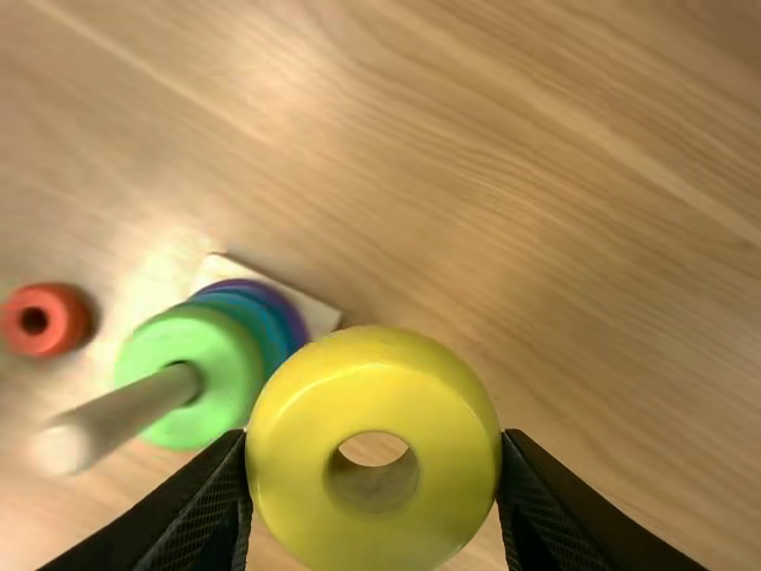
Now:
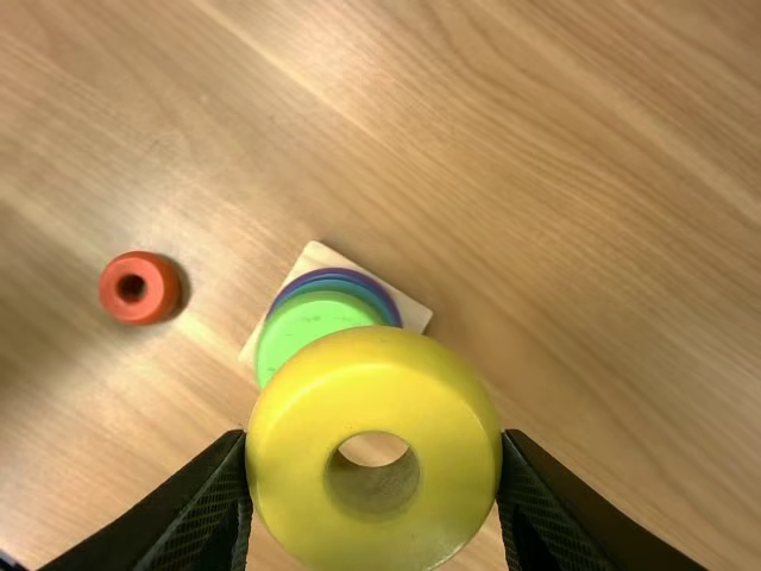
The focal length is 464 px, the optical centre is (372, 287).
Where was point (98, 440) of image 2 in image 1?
[21, 477]
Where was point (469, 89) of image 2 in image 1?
[357, 84]
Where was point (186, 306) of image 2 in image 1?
[95, 331]
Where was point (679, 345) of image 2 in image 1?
[599, 317]
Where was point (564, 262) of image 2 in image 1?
[473, 246]
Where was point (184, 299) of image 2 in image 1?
[93, 324]
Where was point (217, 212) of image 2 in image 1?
[117, 234]
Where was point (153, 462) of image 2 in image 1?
[81, 491]
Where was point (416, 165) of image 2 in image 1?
[312, 166]
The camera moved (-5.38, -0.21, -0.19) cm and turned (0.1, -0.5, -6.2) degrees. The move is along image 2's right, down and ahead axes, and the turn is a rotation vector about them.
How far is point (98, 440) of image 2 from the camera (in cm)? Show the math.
Match in image 1: (21, 477)
Lens distortion: small
Without the rotation = (21, 477) rotated by (-0.1, 0.5, 6.2) degrees = (9, 438)
Disparity in x = 9 − 98 = -89 px
Pixels from centre = 9 − 372 = -363 px
Depth = (focal length × move right − pixels from centre × move ahead) / disparity = (464 × (-5.38) − (-363) × (-0.19)) / (-89) = (-2496.32 − 68.97) / (-89) = -2565.29 / (-89) = 28.8 cm
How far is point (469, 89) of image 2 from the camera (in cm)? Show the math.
Match in image 1: (357, 84)
Lens distortion: small
Without the rotation = (357, 84) rotated by (-0.1, 0.5, 6.2) degrees = (383, 85)
Disparity in x = 383 − 469 = -86 px
Pixels from centre = 383 − 372 = 11 px
Depth = (focal length × move right − pixels from centre × move ahead) / disparity = (464 × (-5.38) − 11 × (-0.19)) / (-86) = (-2496.32 − (-2.09)) / (-86) = -2494.23 / (-86) = 29.0 cm
